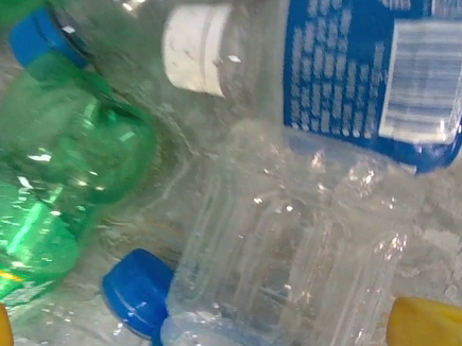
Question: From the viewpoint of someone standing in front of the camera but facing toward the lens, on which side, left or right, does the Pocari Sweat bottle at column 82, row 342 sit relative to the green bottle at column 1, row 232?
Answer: Left

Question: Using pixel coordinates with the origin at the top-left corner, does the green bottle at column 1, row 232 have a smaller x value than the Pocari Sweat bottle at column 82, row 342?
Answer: Yes

